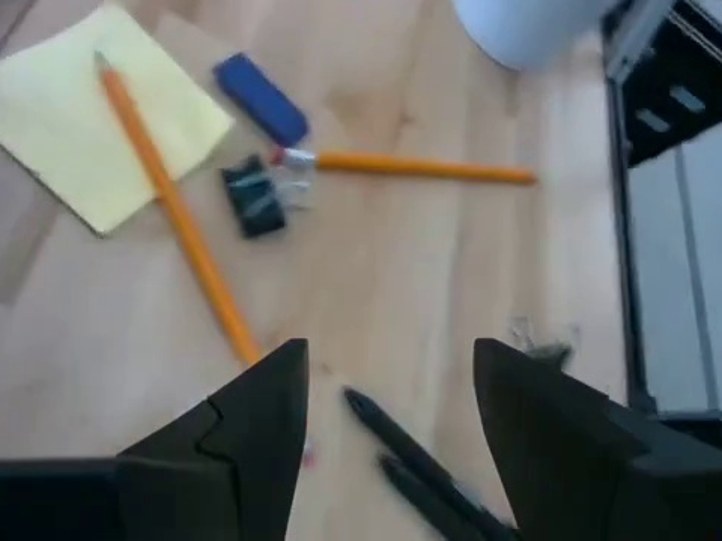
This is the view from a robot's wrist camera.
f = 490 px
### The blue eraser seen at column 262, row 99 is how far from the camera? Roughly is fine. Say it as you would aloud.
nine inches

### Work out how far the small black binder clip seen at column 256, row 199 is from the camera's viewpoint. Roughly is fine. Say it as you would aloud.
eight inches

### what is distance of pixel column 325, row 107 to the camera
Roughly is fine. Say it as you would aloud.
ten inches

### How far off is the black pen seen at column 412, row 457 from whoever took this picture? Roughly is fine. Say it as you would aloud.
eight inches

